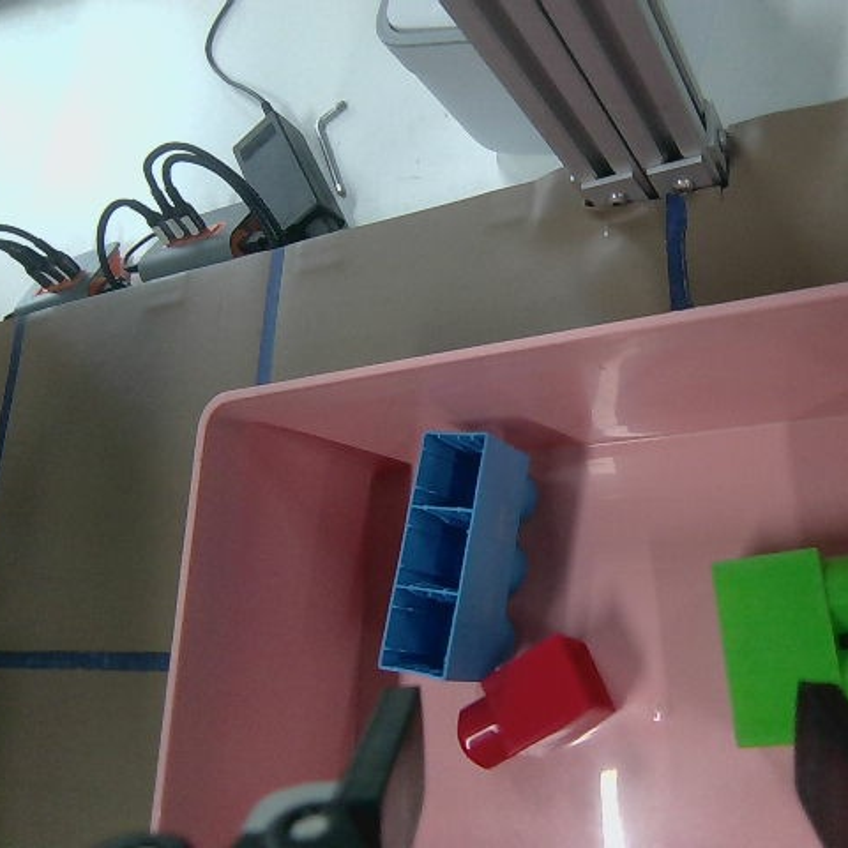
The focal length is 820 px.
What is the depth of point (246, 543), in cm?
34.4
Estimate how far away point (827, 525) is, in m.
0.318
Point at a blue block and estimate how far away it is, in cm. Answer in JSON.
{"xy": [454, 590], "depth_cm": 34.3}
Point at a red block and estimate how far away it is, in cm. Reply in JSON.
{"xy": [548, 696], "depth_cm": 32.3}
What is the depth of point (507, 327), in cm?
40.9
